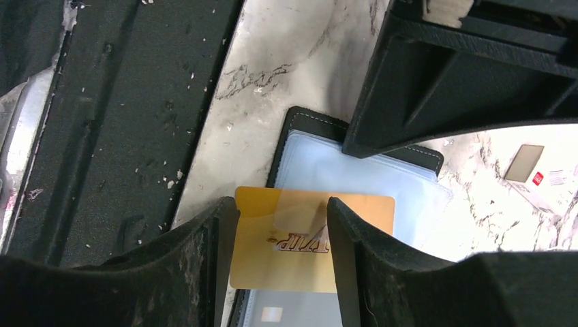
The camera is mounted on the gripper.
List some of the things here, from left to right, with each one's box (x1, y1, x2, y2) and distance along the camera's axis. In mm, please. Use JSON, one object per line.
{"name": "clear plastic bag", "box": [275, 131, 453, 248], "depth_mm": 158}
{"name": "black plastic stand", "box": [343, 0, 578, 157], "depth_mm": 97}

